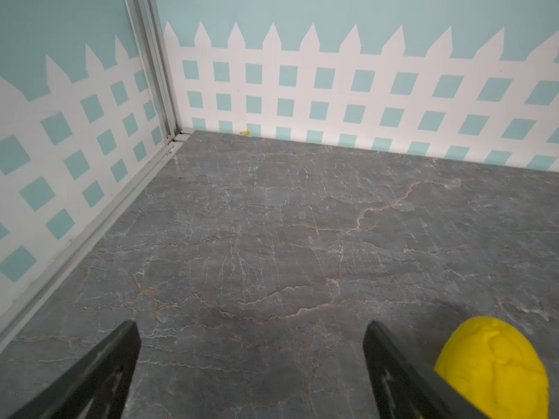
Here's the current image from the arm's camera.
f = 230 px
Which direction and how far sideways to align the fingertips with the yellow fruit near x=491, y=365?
Right: 15.0 centimetres
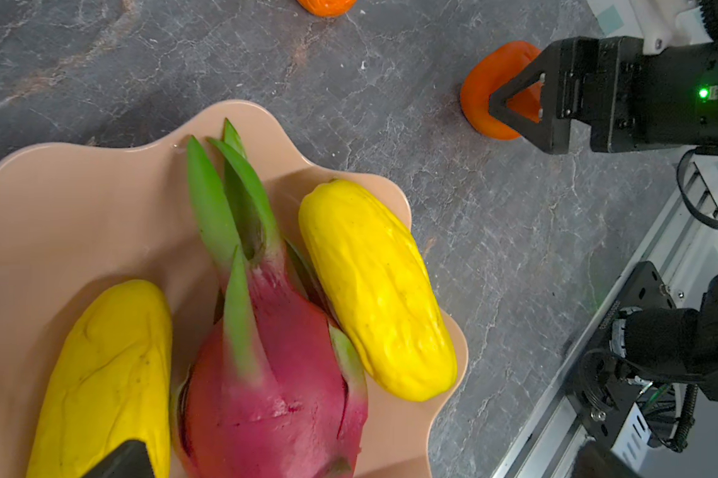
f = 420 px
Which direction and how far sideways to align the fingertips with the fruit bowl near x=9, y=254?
Left: 14.2 centimetres
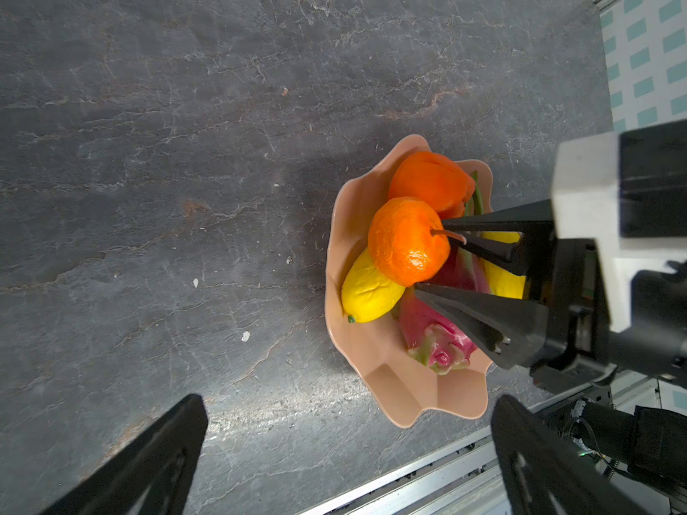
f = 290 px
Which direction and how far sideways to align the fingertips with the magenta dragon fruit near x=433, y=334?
Right: 7.9 centimetres
